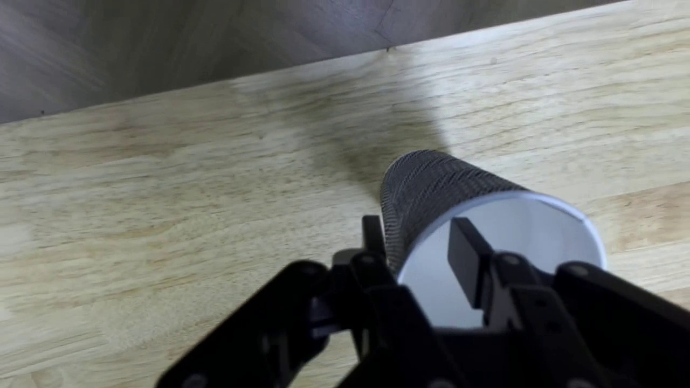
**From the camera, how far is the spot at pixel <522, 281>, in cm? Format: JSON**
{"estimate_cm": 11.5}

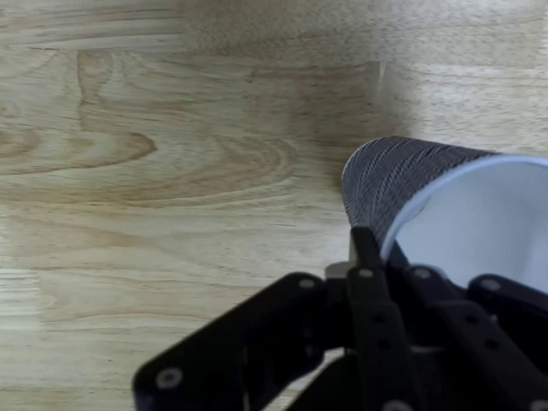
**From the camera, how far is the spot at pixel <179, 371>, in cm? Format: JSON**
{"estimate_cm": 8.9}

